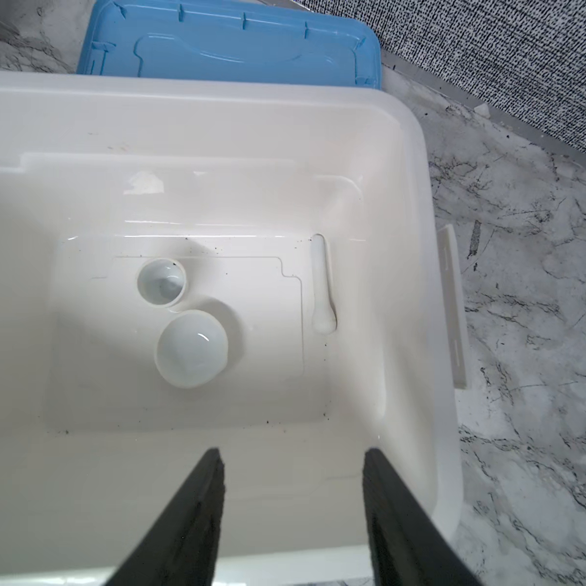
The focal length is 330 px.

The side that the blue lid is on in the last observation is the left.
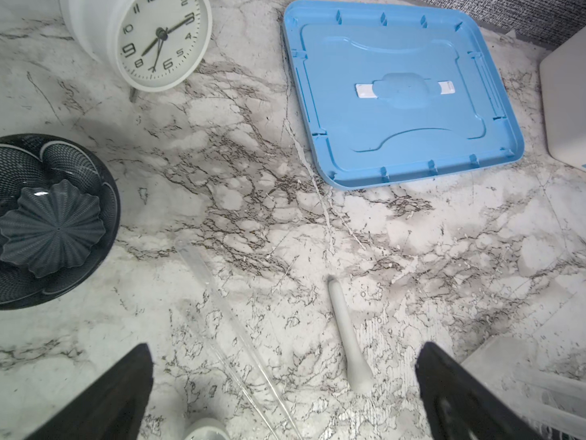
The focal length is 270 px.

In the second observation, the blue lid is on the right.
